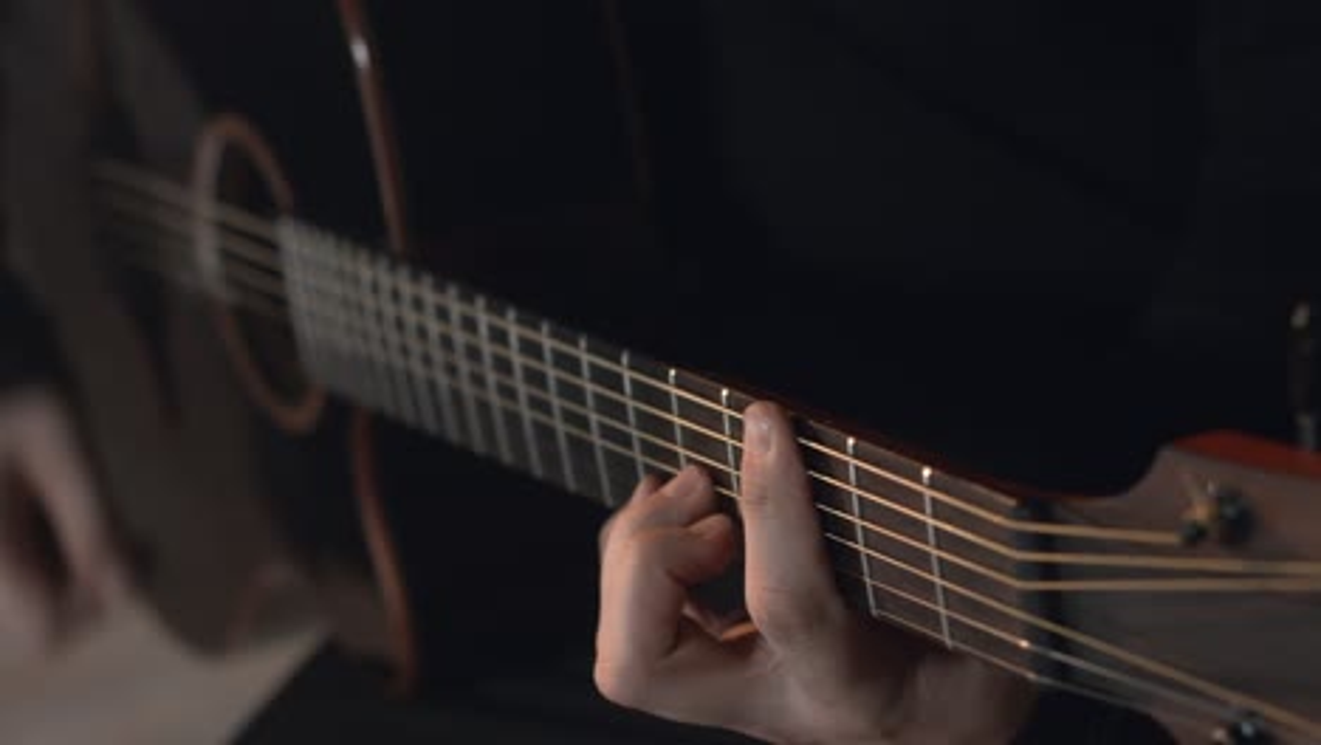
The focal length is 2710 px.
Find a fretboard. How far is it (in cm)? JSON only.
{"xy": [642, 430], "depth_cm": 83.0}
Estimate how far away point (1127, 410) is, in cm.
88.6
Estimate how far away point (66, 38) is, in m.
1.211
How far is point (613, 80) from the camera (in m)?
0.962
